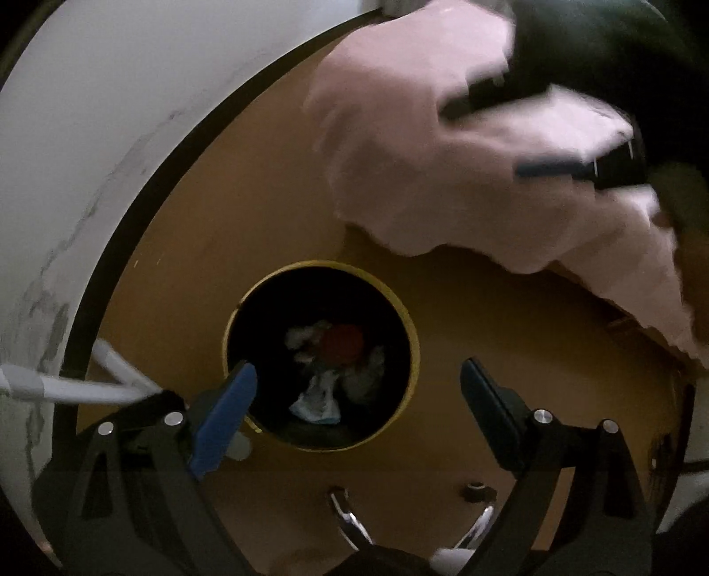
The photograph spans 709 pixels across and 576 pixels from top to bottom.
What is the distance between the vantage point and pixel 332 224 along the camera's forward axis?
66.8cm

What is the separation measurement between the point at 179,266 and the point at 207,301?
0.143 meters

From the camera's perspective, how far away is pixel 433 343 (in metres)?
0.570

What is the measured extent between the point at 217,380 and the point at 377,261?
1.515ft

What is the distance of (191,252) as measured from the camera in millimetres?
624

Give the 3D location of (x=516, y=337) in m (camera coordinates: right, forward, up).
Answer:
(0.397, 0.575, -0.115)

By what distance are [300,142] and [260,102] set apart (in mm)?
347

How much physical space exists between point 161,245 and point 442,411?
0.839m

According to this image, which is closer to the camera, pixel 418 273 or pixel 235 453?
pixel 235 453

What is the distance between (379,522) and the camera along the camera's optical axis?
428 mm

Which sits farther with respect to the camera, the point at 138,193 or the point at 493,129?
the point at 138,193

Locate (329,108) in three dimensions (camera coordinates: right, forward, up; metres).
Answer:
(-0.032, 0.297, 0.238)

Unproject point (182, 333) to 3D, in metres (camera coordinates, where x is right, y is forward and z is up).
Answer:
(-0.411, 0.556, -0.104)

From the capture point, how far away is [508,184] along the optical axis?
0.277m

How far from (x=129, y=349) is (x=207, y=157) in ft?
2.115

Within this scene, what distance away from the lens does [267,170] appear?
0.721 metres

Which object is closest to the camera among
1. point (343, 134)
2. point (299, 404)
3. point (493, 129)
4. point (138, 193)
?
point (493, 129)

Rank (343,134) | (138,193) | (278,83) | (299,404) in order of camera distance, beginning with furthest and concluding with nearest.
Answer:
(278,83) > (138,193) > (299,404) > (343,134)

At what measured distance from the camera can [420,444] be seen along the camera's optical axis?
1.639 feet

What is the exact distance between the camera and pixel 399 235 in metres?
0.439

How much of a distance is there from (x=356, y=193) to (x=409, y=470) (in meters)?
0.552

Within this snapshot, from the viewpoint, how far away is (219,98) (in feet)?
2.282

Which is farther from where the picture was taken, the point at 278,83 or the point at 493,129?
the point at 278,83
